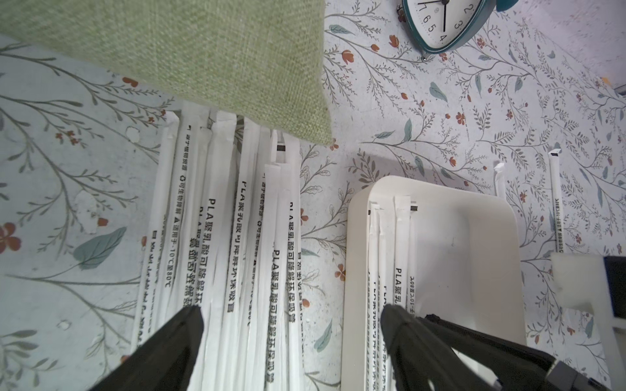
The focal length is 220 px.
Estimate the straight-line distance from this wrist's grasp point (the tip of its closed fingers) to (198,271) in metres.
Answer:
0.10

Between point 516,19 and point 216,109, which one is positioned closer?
point 216,109

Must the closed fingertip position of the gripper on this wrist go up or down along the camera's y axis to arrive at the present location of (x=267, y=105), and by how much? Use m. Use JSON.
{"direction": "up", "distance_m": 0.094}

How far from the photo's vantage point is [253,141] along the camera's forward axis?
0.581ft

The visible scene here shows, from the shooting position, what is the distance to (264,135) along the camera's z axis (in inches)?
7.23

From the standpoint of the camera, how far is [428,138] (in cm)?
25.0

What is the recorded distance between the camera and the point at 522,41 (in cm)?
35.0

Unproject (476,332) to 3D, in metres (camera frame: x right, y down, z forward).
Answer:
(0.156, 0.114, 0.191)

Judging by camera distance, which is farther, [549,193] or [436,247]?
[549,193]

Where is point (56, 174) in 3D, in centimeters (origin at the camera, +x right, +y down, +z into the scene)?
(-15.7, -1.2, 14.2)

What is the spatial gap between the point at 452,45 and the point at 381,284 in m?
0.24

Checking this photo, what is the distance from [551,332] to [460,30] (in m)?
0.36

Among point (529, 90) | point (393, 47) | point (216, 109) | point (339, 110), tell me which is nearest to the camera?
point (216, 109)

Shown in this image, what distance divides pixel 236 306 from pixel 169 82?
138 millimetres

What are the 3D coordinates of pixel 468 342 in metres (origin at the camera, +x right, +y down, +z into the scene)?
(0.048, 0.039, 0.061)

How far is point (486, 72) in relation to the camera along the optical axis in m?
0.31

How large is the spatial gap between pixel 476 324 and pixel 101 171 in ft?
1.21

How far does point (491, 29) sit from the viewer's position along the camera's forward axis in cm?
32.6

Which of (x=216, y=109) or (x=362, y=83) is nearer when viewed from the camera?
(x=216, y=109)

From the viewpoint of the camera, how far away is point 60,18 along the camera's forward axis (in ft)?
0.28

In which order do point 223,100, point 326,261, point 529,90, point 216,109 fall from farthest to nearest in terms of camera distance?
point 529,90
point 326,261
point 216,109
point 223,100

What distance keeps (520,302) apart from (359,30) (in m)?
0.31

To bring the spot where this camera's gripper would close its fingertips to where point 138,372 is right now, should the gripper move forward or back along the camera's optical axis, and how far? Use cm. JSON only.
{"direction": "back", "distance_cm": 3.8}

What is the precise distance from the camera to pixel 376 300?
0.19 meters

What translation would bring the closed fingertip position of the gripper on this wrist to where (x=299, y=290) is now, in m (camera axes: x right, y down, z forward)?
(0.001, 0.024, 0.084)

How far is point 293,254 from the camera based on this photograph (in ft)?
0.58

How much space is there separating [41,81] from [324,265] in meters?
0.24
